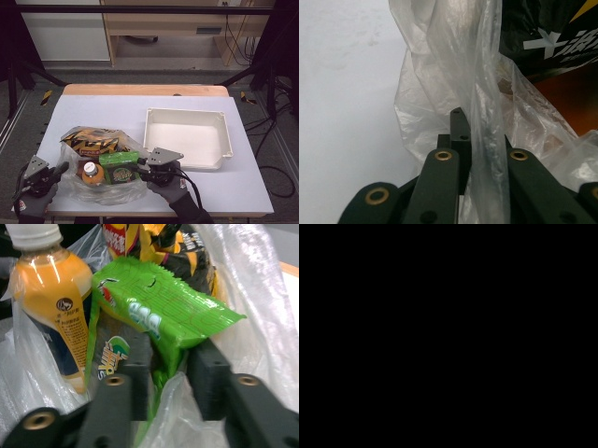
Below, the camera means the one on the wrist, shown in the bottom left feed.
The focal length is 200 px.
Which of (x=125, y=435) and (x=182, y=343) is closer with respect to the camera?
(x=125, y=435)

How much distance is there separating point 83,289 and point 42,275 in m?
0.027

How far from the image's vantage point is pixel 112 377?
71 millimetres

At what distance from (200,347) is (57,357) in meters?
0.145

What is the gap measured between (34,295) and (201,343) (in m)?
0.114

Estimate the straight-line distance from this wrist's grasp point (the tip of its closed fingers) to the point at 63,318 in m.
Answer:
0.084

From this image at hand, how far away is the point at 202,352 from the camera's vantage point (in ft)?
0.268

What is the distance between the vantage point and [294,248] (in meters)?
1.227

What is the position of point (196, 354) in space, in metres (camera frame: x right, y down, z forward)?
(0.019, 0.007, 0.083)

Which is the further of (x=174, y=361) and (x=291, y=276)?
(x=291, y=276)

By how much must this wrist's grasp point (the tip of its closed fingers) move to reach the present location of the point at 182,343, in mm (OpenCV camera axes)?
(4, -3, -28)

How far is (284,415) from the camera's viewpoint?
54 mm

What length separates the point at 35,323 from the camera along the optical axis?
15.7 cm

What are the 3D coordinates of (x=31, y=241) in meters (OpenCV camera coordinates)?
(-0.074, -0.059, 0.126)

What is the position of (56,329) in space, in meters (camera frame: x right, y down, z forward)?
(-0.072, -0.005, 0.158)

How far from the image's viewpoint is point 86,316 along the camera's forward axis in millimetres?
162

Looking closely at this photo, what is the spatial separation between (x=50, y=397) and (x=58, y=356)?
0.168 ft

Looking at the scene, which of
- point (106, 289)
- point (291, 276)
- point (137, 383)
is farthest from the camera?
point (291, 276)

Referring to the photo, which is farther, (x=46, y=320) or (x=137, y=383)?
(x=46, y=320)

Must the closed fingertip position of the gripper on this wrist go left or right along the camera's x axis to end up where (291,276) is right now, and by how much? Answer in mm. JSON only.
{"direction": "right", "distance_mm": 271}

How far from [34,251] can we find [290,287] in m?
0.409

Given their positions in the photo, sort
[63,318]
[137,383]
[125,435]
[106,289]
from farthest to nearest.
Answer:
[63,318] → [106,289] → [137,383] → [125,435]

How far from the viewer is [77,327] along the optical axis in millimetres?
161

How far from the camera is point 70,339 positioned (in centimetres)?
16.7

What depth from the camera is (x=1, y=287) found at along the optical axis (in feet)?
0.858

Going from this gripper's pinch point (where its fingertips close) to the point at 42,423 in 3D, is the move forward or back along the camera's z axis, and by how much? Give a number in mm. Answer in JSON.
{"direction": "back", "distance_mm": 56}

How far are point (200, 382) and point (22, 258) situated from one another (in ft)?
0.452
